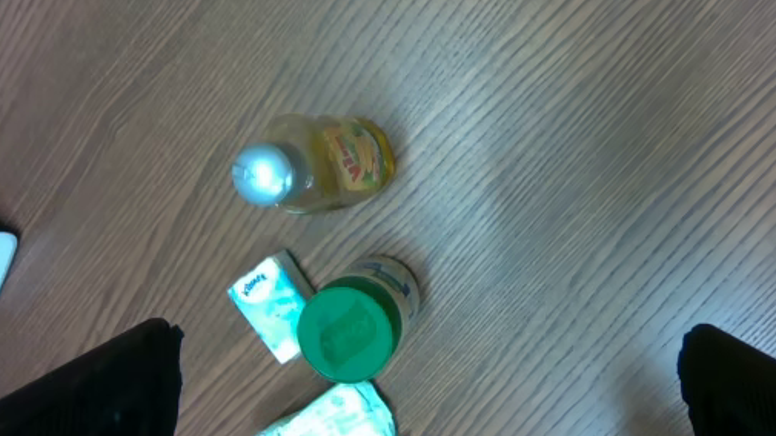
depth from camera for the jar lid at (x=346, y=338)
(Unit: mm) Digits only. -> 325
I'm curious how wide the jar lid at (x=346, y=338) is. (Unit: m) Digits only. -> 0.064
